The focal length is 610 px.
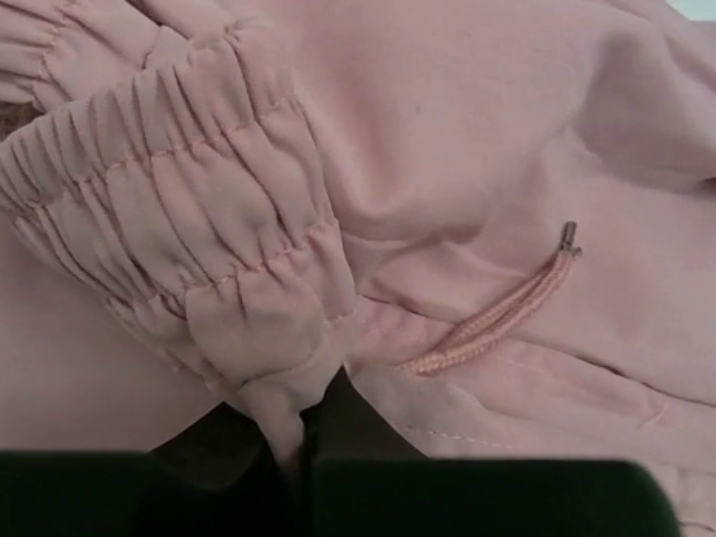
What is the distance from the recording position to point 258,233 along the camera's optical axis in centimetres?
10.5

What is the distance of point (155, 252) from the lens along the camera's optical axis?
10.4 cm

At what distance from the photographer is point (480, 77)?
15.9 centimetres

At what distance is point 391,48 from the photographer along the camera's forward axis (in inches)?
5.97

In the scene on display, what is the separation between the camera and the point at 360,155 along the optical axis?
14.6 cm

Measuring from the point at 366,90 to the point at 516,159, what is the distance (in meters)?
0.04

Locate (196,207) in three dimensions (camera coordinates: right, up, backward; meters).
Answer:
(-0.027, 0.010, -0.101)

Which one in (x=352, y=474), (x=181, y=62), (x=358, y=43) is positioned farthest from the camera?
(x=358, y=43)

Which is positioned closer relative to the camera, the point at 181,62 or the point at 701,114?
the point at 181,62

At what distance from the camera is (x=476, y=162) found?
6.10 inches

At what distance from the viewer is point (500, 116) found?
0.16 m

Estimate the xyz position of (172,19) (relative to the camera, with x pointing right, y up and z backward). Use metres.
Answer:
(-0.038, 0.050, -0.121)

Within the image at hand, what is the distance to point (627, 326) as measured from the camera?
19.6cm

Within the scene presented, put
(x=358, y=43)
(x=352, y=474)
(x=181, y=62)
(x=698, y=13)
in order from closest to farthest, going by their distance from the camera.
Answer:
(x=352, y=474), (x=181, y=62), (x=358, y=43), (x=698, y=13)

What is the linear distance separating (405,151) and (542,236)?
6.2cm

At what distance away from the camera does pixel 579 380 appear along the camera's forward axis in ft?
0.62

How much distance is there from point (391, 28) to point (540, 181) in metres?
0.07

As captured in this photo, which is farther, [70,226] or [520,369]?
[520,369]

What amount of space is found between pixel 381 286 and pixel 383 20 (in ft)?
0.23

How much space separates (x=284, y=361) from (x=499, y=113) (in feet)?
0.30

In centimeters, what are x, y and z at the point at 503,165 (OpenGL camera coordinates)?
(3.8, 2.7, -15.9)

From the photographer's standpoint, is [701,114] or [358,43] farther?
[701,114]
